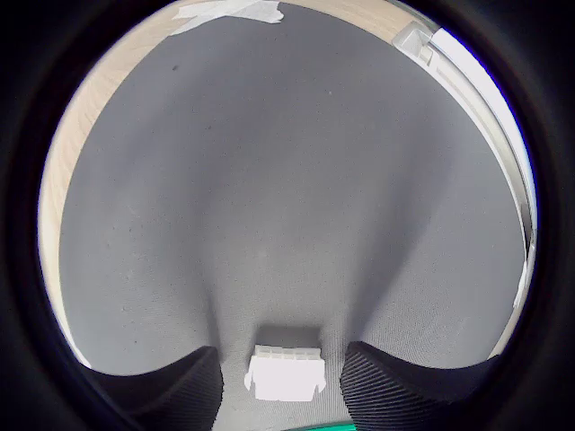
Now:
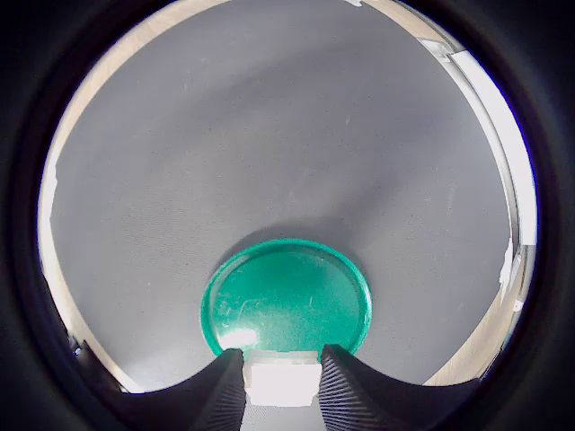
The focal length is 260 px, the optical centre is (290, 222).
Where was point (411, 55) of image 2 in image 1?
[404, 113]
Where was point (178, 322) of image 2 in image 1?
out of view
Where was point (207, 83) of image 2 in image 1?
[152, 347]
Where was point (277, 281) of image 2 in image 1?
out of view
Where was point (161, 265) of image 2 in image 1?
out of view
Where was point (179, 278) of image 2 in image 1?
out of view
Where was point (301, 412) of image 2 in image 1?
out of view
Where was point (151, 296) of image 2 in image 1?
out of view
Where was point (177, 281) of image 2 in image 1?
out of view
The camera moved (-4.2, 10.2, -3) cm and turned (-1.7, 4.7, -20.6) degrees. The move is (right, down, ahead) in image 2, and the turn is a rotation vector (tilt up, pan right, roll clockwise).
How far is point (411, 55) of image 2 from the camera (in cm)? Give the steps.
Same point in image 1: (404, 113)
Lens distortion: too large to triangulate
Depth ~ 11.7 cm
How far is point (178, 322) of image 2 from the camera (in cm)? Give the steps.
Same point in image 1: out of view, so can't triangulate
Depth ~ 11.2 cm
